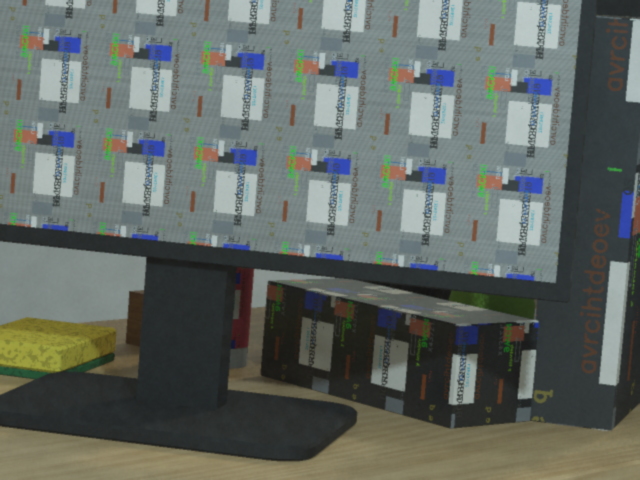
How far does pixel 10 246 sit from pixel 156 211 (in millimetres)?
3021

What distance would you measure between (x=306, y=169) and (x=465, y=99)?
0.11 m

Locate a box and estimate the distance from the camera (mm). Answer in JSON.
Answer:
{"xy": [400, 351], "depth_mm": 1617}

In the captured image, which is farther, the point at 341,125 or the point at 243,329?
the point at 243,329

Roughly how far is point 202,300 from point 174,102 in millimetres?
130

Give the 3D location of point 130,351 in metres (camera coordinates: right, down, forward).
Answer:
(-0.145, 0.085, 1.792)

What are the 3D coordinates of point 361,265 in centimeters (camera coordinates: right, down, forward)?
(2.6, 1.6, 148.9)

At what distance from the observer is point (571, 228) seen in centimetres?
145.7

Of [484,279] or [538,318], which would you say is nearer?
[484,279]

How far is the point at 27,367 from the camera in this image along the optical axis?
5.385 feet

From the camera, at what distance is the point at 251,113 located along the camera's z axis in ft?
4.91

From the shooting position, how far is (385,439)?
152.7 centimetres

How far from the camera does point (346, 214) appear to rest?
1.49 meters

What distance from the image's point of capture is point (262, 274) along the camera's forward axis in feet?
14.96

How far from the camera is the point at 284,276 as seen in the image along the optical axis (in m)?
4.57

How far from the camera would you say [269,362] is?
5.649 feet

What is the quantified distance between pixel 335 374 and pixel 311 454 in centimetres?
22.9

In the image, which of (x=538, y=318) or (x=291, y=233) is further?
(x=538, y=318)
